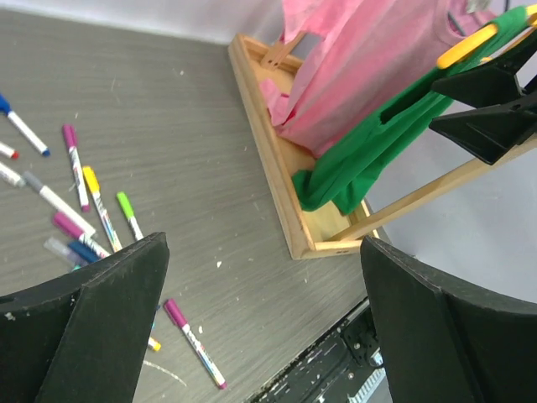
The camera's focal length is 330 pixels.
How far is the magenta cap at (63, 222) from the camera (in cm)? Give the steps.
Real size ≈ 4.2 cm
Edge pixels: (54, 214), (79, 237)
Apparent size = √((79 − 54)² + (237 − 214)²) = 34 px
Distance from the camera = focal length × real size / apparent size = 330 × 4.2 / 34 = 40.8 cm
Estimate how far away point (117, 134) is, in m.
0.53
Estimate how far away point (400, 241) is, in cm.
92.8
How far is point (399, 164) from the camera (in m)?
0.87
